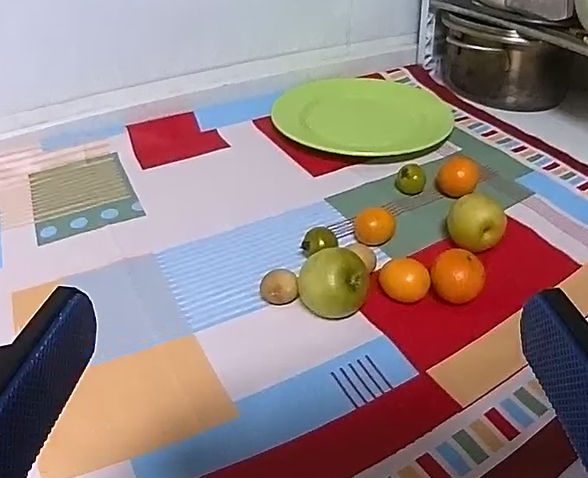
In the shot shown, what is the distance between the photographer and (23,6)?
18.33 inches

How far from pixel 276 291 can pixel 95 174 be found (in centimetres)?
28.1

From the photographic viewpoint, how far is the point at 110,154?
569 mm

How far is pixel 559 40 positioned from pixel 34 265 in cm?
61.5

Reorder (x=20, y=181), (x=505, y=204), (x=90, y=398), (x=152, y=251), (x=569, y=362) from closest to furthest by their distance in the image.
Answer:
(x=569, y=362) → (x=90, y=398) → (x=152, y=251) → (x=505, y=204) → (x=20, y=181)

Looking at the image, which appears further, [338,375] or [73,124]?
[73,124]

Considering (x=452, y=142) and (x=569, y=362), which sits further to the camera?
(x=452, y=142)

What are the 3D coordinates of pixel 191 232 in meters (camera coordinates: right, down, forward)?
(-0.091, -0.004, 0.457)

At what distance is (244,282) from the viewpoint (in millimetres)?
403

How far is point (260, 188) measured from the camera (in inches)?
20.24

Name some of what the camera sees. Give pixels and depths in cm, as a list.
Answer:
- patchwork mat (162, 380): 32.5 cm
- big green apple (332, 283): 34.7 cm
- empty green plate (362, 117): 63.0 cm

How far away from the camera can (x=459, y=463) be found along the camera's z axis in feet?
0.89

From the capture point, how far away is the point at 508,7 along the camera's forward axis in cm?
58.9

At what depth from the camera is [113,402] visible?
0.31m

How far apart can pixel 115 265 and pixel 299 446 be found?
223 mm

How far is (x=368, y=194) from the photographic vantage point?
1.642ft

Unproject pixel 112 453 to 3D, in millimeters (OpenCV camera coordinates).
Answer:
(-107, 132, 279)

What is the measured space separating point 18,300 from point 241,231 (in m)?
0.20
